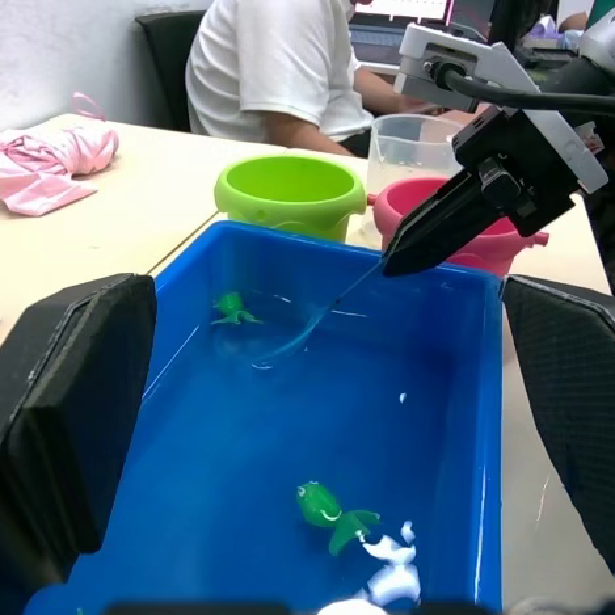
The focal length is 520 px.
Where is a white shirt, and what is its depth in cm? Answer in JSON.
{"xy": [265, 55], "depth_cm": 87.9}
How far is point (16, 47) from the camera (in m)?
0.73
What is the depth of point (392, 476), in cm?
26.0
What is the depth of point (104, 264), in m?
0.46
